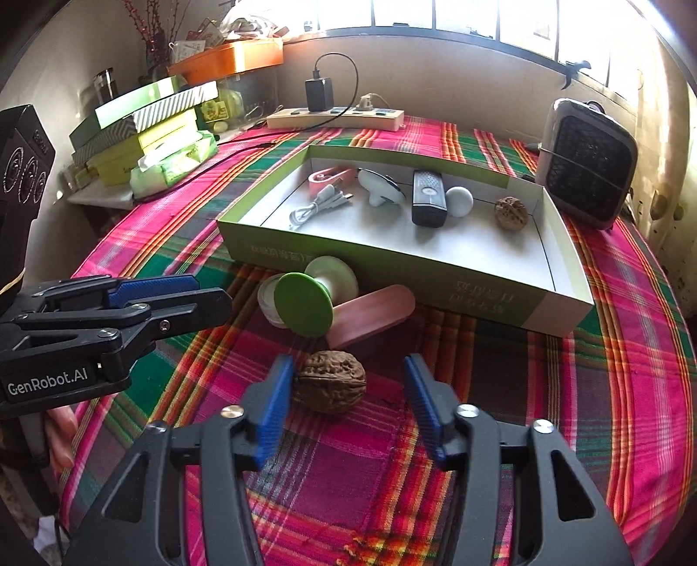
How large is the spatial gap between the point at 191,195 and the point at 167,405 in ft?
0.84

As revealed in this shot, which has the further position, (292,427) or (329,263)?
(329,263)

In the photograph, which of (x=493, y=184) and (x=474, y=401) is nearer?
(x=474, y=401)

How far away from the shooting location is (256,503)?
87 mm

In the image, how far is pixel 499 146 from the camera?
357 millimetres

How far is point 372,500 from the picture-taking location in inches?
3.46

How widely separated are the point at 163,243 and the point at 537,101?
691 mm

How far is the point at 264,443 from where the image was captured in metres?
0.07

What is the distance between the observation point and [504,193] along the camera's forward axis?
0.680ft

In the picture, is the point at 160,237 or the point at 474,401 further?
the point at 160,237

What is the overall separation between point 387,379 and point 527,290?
85 millimetres

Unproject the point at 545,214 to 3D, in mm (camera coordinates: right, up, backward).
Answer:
(173, 67, -179)

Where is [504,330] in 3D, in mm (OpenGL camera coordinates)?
(92, -23, -137)

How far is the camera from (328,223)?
20.5 cm

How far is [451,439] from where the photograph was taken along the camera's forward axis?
0.07 metres

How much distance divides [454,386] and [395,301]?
0.173 feet

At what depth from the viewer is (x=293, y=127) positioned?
1.380ft

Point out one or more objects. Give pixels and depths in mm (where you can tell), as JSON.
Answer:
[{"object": "cloth", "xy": [341, 453], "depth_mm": 103}, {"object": "plaid tablecloth", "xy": [592, 413]}, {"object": "white mushroom-ish gadget", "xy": [379, 186], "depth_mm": 195}, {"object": "pink oval case", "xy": [370, 315], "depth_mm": 124}]
